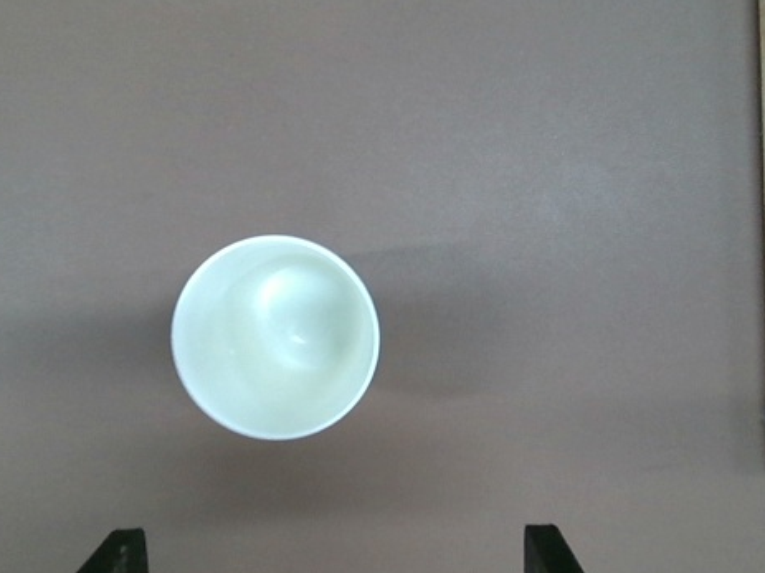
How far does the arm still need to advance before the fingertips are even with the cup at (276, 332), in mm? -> I'd say 152 millimetres.
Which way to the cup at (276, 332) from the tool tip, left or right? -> Left.
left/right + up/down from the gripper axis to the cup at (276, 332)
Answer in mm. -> The gripper should go 37 millimetres left and 28 millimetres up.
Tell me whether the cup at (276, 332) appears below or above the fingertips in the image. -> In the image, the cup at (276, 332) is above the fingertips.
